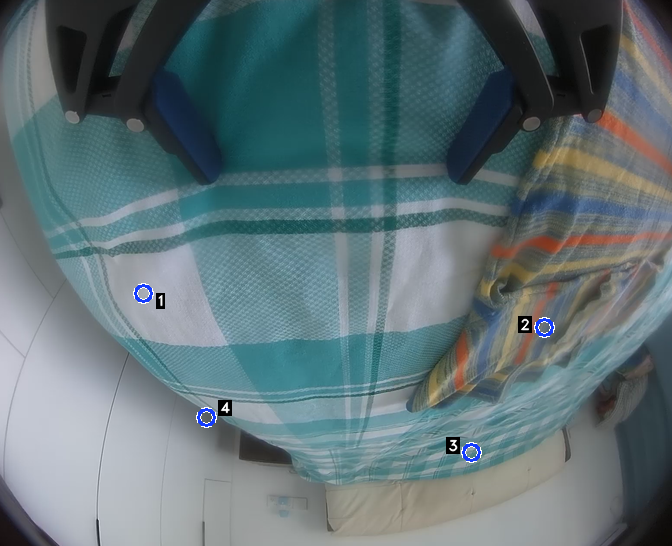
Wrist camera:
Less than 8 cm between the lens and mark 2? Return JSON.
{"answer": false}
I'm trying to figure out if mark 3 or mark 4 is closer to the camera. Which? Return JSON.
{"answer": "mark 3"}
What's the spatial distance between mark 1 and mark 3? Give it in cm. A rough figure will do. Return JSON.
{"answer_cm": 145}
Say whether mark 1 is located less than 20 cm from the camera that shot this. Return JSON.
{"answer": true}
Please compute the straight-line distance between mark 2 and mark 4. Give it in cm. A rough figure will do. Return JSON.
{"answer_cm": 159}
